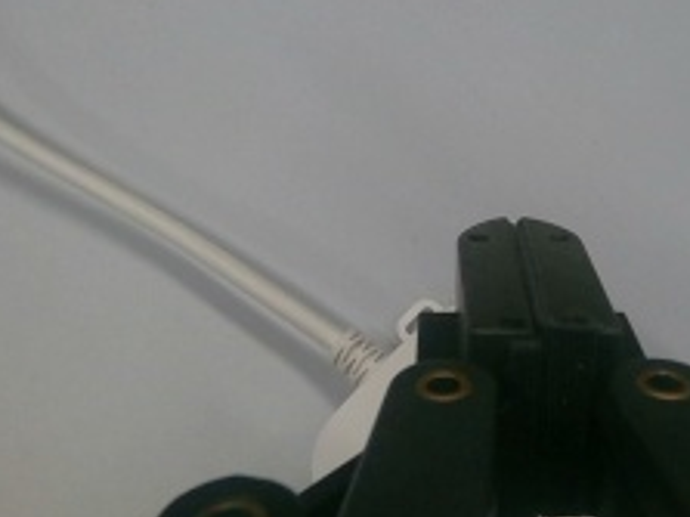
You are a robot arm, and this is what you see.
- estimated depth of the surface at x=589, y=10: 266 mm
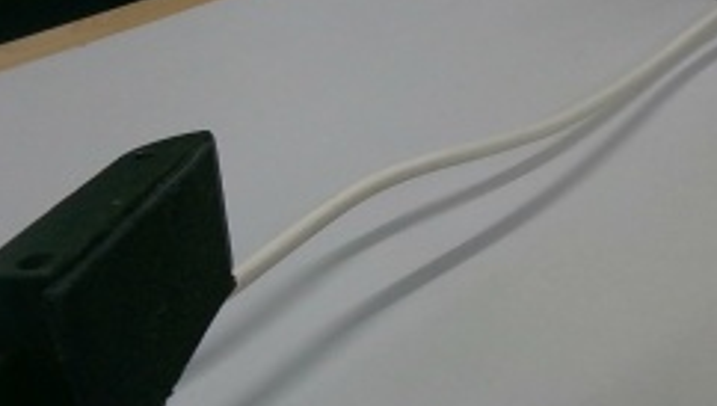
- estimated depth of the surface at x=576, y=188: 256 mm
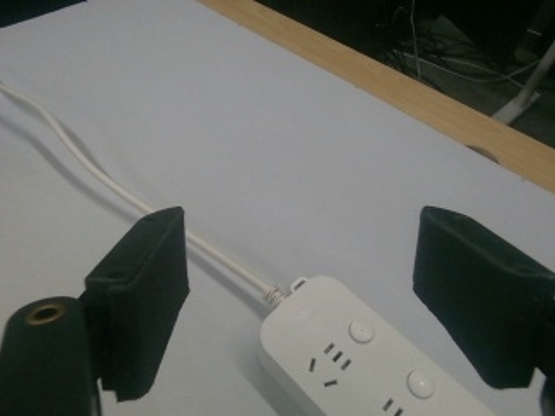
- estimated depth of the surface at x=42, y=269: 269 mm
